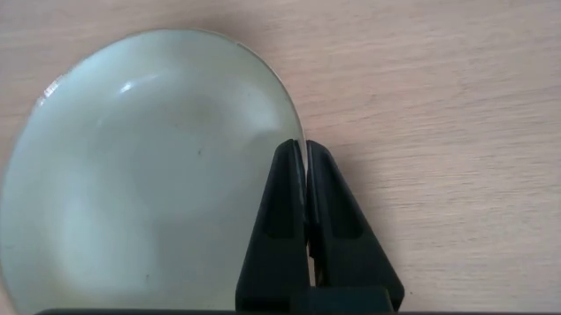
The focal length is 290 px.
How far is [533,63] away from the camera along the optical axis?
5.84 inches

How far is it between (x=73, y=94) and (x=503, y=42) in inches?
9.17

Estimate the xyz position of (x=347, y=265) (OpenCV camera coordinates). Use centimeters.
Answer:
(1.6, 2.6, 7.0)

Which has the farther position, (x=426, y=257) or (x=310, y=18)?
(x=310, y=18)

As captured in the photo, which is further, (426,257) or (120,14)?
(120,14)

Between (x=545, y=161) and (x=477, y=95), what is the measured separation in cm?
4.2

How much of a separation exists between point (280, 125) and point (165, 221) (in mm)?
78

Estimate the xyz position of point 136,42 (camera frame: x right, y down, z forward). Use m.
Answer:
(-0.076, -0.060, 0.152)

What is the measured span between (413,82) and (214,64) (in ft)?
0.343

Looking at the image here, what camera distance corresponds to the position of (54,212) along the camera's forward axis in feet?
0.496

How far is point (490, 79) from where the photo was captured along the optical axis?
148 mm

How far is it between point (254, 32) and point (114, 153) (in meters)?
0.107

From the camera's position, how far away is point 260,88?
0.471ft

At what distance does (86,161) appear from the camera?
15.8 centimetres

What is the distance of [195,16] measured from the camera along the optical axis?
18.5 cm

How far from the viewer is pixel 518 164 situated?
13.4 cm

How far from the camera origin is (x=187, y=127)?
0.156m

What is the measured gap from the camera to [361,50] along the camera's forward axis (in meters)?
0.163

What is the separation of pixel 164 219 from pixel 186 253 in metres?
0.021

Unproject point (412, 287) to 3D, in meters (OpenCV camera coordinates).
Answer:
(0.056, 0.055, 0.123)

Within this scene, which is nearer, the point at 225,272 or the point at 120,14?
the point at 225,272
